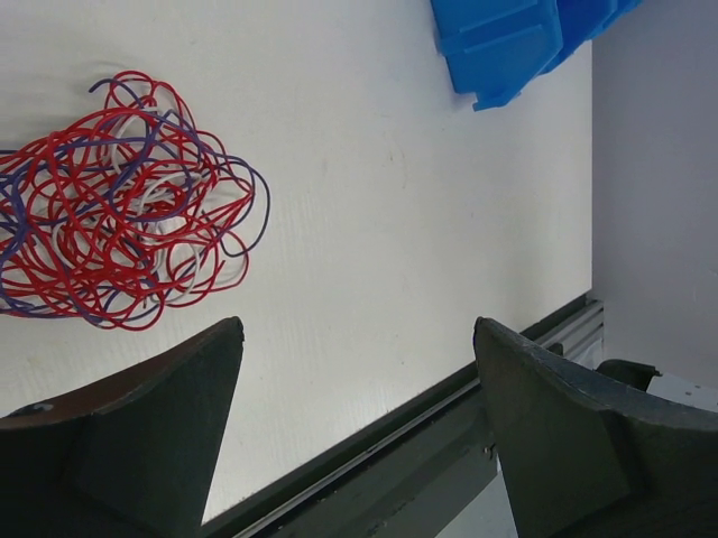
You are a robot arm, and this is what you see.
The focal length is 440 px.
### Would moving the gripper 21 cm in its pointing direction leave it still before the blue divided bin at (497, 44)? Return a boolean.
True

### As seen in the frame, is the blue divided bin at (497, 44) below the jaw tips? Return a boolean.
False.

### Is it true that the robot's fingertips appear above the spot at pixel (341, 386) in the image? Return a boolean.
True.

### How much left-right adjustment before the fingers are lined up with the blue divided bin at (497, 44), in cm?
12 cm right to line up with the blue divided bin at (497, 44).

